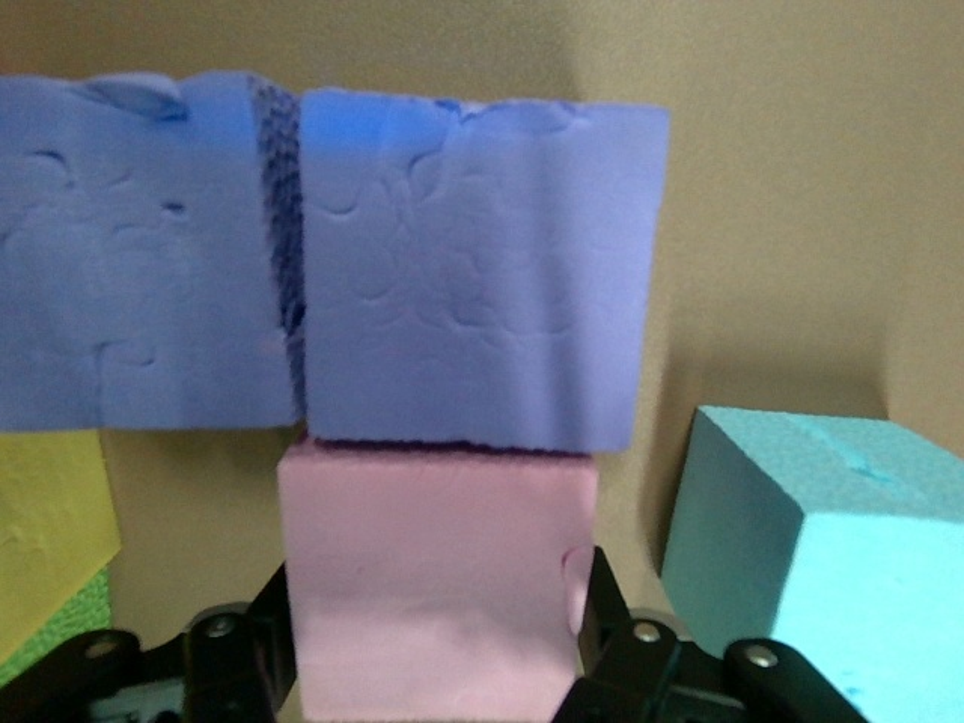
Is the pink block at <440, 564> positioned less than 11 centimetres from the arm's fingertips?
yes

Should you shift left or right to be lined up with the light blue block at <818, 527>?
right

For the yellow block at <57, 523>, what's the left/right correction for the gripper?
4.0 inches left

